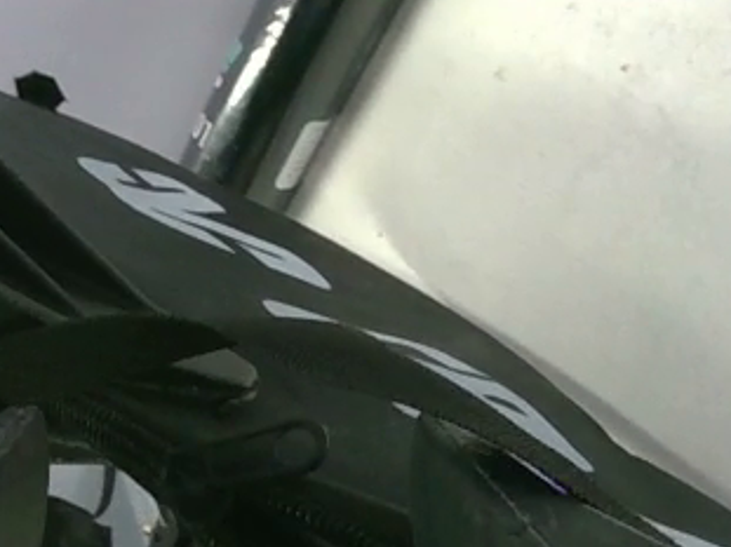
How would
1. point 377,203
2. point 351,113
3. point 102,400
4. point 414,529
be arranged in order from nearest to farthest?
point 414,529 → point 102,400 → point 377,203 → point 351,113

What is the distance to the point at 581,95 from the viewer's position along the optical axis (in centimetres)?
41.3

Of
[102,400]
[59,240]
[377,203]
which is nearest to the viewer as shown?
[102,400]

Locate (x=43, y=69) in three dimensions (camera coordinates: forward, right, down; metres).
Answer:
(0.646, -0.209, -0.133)

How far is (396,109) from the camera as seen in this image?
521 millimetres

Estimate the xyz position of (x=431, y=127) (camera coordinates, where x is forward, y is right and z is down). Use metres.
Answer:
(0.493, 0.030, -0.069)

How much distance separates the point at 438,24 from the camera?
0.506m

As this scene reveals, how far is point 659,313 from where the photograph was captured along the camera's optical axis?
0.355 meters

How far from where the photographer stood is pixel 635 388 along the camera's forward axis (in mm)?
356

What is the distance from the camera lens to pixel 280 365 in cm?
20.2

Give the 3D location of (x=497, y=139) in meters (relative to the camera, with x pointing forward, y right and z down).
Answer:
(0.448, 0.055, -0.057)

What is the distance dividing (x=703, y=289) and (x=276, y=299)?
0.160m

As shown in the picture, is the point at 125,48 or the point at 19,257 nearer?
the point at 19,257

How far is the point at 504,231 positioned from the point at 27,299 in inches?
11.18

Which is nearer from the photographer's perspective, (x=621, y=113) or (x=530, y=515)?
(x=530, y=515)

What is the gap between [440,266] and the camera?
0.461m

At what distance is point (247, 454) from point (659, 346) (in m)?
0.227

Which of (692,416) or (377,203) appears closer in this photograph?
(692,416)

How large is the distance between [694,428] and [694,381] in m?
0.015

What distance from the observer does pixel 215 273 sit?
0.249 m

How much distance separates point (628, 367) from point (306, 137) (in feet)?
0.828

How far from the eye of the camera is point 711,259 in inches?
13.55
